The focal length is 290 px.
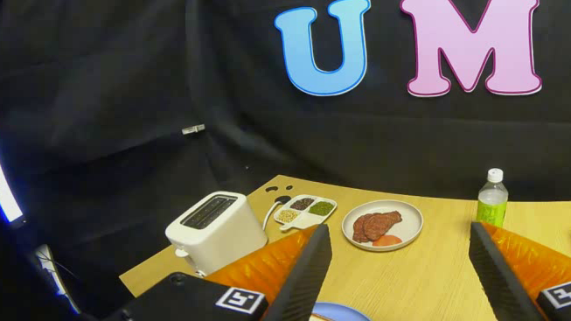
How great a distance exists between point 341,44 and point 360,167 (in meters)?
0.450

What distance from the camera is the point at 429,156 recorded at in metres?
0.739

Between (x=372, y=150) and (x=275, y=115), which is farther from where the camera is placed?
(x=275, y=115)

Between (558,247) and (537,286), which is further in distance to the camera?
(558,247)

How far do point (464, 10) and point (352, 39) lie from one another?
326mm

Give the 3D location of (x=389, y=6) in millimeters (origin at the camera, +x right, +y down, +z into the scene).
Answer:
(243, -463, 613)

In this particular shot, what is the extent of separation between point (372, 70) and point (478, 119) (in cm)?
33.2

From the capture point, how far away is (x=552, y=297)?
50 millimetres

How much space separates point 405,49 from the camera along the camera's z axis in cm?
64.2

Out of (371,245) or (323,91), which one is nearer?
(371,245)

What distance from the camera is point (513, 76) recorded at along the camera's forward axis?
49.2 centimetres

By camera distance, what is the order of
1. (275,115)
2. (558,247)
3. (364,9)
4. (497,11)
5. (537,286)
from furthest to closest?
1. (275,115)
2. (364,9)
3. (497,11)
4. (558,247)
5. (537,286)

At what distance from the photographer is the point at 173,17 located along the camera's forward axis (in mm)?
1064

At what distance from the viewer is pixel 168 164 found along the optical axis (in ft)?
3.810

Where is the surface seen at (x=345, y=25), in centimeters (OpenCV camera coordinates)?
(14.6, -43.2, 71.5)

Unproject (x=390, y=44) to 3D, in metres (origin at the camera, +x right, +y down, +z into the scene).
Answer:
(0.261, -0.353, 0.660)

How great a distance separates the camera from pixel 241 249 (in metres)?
0.627

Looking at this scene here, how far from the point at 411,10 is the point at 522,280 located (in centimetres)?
74.0

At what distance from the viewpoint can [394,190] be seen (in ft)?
2.863

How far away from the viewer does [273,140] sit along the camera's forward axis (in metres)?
1.129

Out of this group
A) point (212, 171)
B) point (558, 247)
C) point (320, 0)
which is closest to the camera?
point (558, 247)

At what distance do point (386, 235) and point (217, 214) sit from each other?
0.390 m

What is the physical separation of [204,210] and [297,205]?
0.314m
